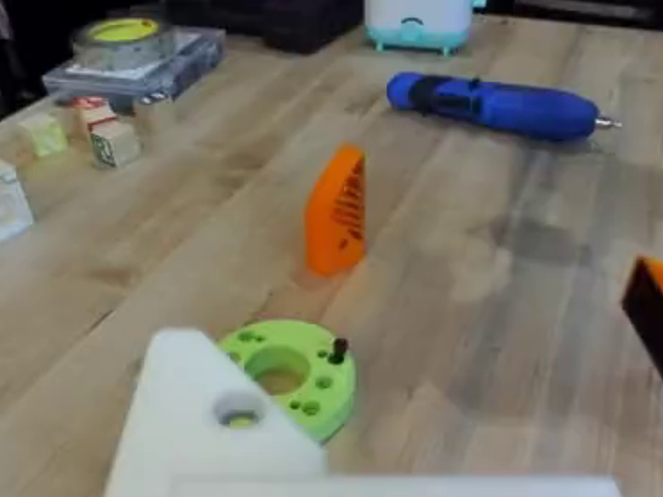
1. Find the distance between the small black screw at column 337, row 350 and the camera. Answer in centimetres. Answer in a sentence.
The depth of the small black screw at column 337, row 350 is 37.0 cm.
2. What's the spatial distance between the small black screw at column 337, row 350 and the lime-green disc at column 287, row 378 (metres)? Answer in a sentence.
The small black screw at column 337, row 350 and the lime-green disc at column 287, row 378 are 0.036 m apart.
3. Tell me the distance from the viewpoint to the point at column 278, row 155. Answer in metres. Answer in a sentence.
In camera coordinates, the point at column 278, row 155 has a depth of 0.612 m.
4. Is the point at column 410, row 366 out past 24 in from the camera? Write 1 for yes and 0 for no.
0
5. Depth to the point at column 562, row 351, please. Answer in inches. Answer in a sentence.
The distance between the lens and the point at column 562, row 351 is 15.7 in.
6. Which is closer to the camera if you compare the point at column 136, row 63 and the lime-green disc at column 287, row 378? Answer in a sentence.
Between the point at column 136, row 63 and the lime-green disc at column 287, row 378, the one that comes first in depth is the lime-green disc at column 287, row 378.
